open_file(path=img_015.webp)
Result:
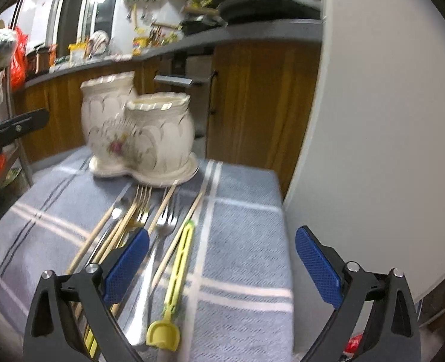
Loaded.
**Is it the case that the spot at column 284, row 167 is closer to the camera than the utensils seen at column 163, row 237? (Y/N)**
N

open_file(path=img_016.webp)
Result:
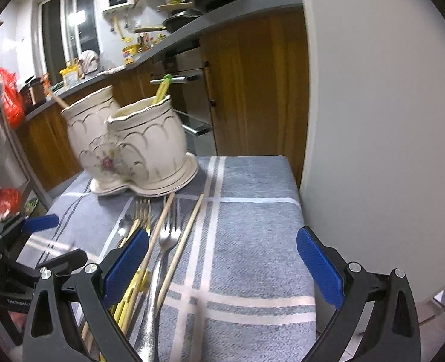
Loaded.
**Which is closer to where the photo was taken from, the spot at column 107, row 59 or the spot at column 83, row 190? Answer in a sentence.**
Of the spot at column 107, row 59 and the spot at column 83, row 190, the lower depth value goes to the spot at column 83, row 190.

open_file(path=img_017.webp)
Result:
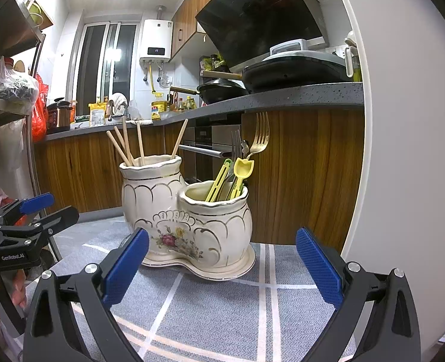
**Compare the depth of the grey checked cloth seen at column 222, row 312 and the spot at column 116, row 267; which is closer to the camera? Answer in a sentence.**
Weighing the grey checked cloth seen at column 222, row 312 against the spot at column 116, row 267 for camera distance, the nearer is the spot at column 116, row 267.

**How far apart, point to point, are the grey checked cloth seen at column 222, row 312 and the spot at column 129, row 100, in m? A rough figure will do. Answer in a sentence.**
As the crow flies, the grey checked cloth seen at column 222, row 312 to the spot at column 129, row 100 is 2.17 m.

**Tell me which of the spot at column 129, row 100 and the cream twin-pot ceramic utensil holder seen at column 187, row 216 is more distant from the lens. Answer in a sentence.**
In this photo, of the spot at column 129, row 100 and the cream twin-pot ceramic utensil holder seen at column 187, row 216, the more distant one is the spot at column 129, row 100.

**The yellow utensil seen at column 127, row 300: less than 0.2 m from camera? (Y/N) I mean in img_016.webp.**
Y

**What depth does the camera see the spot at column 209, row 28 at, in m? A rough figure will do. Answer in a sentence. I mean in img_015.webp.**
The camera sees the spot at column 209, row 28 at a depth of 0.84 m.

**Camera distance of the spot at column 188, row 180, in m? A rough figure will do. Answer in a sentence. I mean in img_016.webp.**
The camera depth at the spot at column 188, row 180 is 0.22 m.

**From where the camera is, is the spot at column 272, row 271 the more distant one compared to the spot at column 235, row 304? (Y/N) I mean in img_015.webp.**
Y

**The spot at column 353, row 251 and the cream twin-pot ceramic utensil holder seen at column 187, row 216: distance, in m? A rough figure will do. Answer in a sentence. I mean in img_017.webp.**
The 3D distance between the spot at column 353, row 251 and the cream twin-pot ceramic utensil holder seen at column 187, row 216 comes to 0.25 m.

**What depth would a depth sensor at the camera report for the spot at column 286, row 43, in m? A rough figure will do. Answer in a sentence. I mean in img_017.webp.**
Along the camera's viewing axis, the spot at column 286, row 43 is 0.41 m out.

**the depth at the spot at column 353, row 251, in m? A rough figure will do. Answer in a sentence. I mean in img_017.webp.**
Along the camera's viewing axis, the spot at column 353, row 251 is 0.21 m out.

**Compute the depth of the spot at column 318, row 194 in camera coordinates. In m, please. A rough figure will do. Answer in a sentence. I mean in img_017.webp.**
The photo places the spot at column 318, row 194 at a depth of 0.38 m.

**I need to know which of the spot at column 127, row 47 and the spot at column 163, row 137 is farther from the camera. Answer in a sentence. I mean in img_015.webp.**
Between the spot at column 127, row 47 and the spot at column 163, row 137, the greater distance from the camera belongs to the spot at column 127, row 47.

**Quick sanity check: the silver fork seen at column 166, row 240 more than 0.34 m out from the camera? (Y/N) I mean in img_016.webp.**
N

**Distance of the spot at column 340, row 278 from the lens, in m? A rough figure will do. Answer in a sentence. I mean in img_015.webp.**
The distance between the camera and the spot at column 340, row 278 comes out to 0.06 m.

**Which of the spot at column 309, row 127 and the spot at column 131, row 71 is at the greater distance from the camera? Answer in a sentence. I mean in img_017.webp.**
Ranking the spot at column 309, row 127 and the spot at column 131, row 71 by depth, the farther comes out as the spot at column 131, row 71.

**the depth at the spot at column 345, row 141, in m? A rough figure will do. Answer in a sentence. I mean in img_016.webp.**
The photo places the spot at column 345, row 141 at a depth of 0.16 m.

